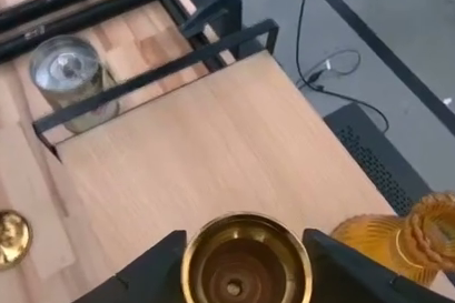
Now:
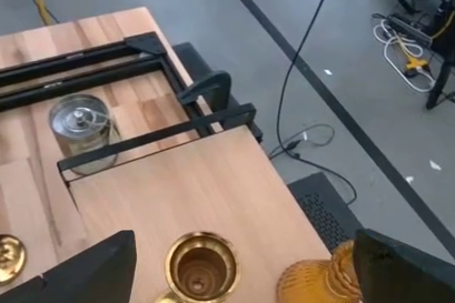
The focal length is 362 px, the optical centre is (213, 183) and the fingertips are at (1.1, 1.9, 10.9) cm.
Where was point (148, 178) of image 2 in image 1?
[151, 129]
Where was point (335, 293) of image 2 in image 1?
[407, 261]
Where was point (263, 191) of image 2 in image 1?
[294, 131]
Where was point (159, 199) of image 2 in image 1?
[167, 154]
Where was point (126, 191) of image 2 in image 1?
[125, 148]
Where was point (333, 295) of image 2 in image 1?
[403, 263]
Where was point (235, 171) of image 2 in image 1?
[257, 109]
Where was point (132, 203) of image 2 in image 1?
[134, 163]
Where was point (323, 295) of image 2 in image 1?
[390, 262]
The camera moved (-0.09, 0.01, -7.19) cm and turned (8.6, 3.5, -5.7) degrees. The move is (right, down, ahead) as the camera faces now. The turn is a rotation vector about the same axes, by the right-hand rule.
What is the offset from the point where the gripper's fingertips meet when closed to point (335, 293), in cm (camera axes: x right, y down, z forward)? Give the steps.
In image 1: (407, 261)
Lens distortion: small
Without the rotation = (407, 261) rotated by (-8.6, -3.5, 5.7) degrees = (376, 335)
Parallax in y = 335 − 293 = 42 px
Pixels from centre = 335 − 183 = 152 px
Depth = (focal length × move down − pixels from centre × move ahead) ÷ parallax = (362 × 0.01 − 152 × (-7.19)) ÷ 42 = (3.62 − (-1092.88)) ÷ 42 = 1096.5 ÷ 42 = 26.1 cm
Right of the camera = (x − centre x) × depth ÷ focal length = (335 − 213) × 26.1 ÷ 362 = 8.8 cm
Down from the camera = (y − centre y) × depth ÷ focal length = (293 − 183) × 26.1 ÷ 362 = 7.9 cm
Offset = (right, down, depth) − fingertips = (8.8, 7.9, 26.1) − (1.1, 1.9, 10.9) = (7.7, 6.0, 15.2) cm
If I closed now, would that point be between the fingertips? no
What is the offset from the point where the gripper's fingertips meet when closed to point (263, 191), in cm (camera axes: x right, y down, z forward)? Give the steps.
In image 1: (294, 131)
Lens distortion: small, but there's too little parallax to triangulate reliably
Estimated depth ≈ 36.4 cm
Right of the camera = (x − centre x) × depth ÷ focal length = (263 − 213) × 36.4 ÷ 362 = 5.0 cm
Down from the camera = (y − centre y) × depth ÷ focal length = (191 − 183) × 36.4 ÷ 362 = 0.8 cm
Offset = (right, down, depth) − fingertips = (5.0, 0.8, 36.4) − (1.1, 1.9, 10.9) = (3.9, -1.1, 25.5) cm
If I closed now, would that point be between the fingertips? no
